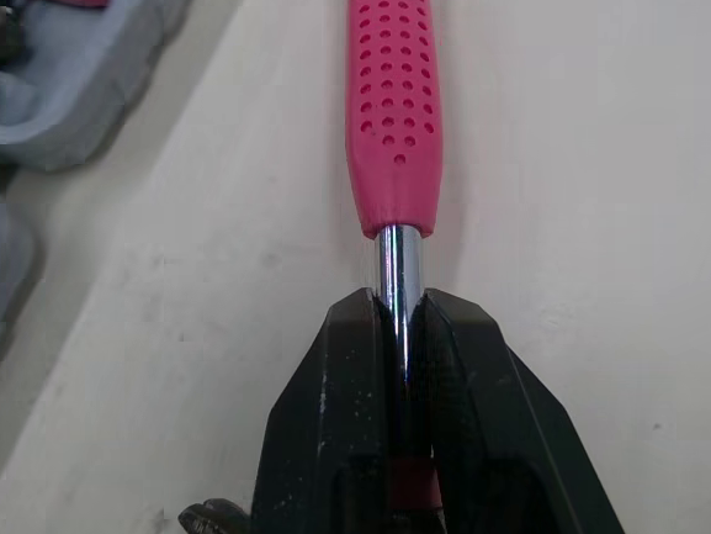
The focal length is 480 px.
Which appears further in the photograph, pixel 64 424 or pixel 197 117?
pixel 197 117

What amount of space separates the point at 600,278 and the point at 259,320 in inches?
3.19

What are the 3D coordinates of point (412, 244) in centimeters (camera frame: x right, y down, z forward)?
(1.1, -0.4, 9.8)

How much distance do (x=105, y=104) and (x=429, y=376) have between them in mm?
104

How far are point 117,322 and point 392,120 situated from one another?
0.078 metres

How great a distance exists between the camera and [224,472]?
0.336ft

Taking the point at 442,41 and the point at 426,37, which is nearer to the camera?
the point at 426,37

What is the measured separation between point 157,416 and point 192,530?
0.085 ft

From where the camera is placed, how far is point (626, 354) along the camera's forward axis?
4.20 inches

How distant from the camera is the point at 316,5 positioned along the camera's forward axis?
14.2 centimetres

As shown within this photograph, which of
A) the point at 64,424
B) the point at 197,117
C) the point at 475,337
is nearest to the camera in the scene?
the point at 475,337

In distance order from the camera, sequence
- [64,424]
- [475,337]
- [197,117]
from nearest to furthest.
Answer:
[475,337], [64,424], [197,117]

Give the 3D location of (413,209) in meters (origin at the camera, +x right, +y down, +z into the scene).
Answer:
(0.012, -0.012, 0.098)

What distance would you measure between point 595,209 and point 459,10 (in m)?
0.071

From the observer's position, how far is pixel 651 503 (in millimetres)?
98

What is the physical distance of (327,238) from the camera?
4.65 inches

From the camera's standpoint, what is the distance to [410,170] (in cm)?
9.9

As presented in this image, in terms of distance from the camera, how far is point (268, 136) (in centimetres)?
12.8

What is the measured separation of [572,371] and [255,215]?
0.083 m

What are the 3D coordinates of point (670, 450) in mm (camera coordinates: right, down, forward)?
(68, 39, 101)

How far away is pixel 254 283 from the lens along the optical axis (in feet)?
0.378

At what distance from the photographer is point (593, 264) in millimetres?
113

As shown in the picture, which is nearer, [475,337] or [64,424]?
[475,337]
